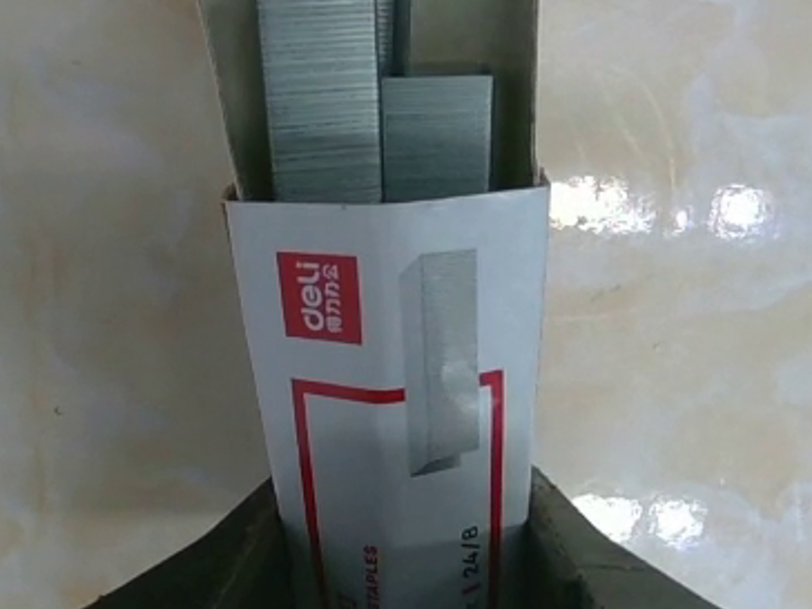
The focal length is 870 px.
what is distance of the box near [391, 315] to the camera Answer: 9.4 cm.
